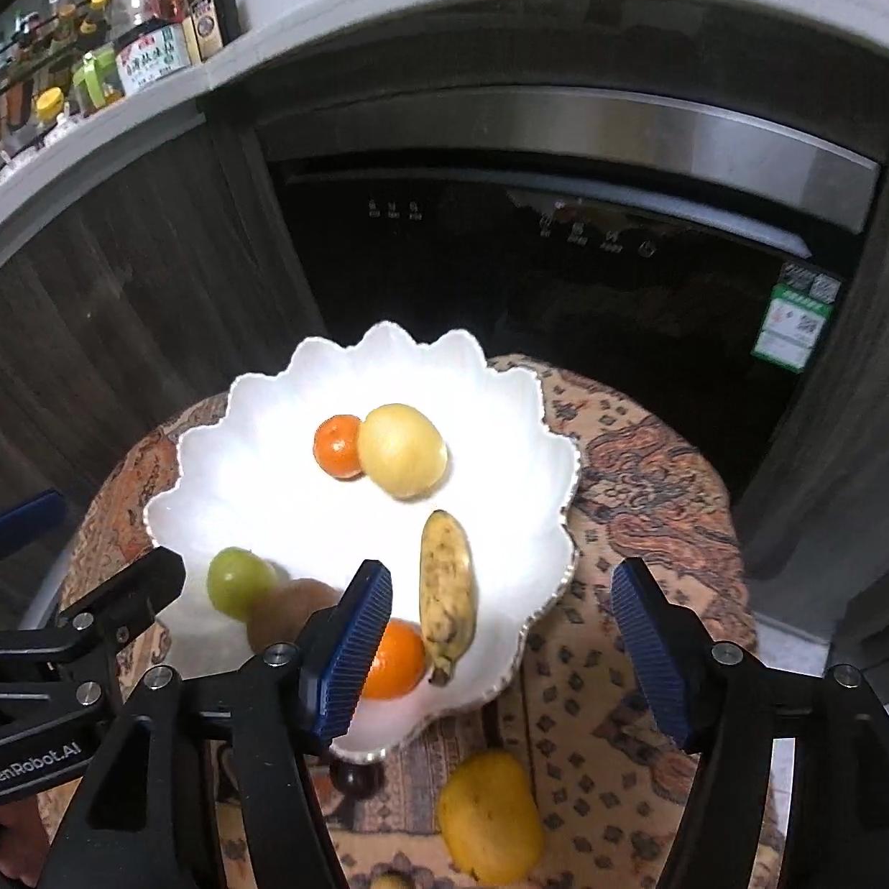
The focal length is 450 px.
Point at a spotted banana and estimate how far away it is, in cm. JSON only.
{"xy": [448, 595], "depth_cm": 23.0}
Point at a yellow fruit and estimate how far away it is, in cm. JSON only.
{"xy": [491, 814], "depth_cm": 15.8}
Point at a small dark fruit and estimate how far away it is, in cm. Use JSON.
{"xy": [355, 778], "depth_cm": 17.9}
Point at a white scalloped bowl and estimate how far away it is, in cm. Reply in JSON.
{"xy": [265, 394], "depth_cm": 31.1}
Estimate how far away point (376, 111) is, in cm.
29.5
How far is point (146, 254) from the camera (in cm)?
35.5
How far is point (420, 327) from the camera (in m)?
0.51
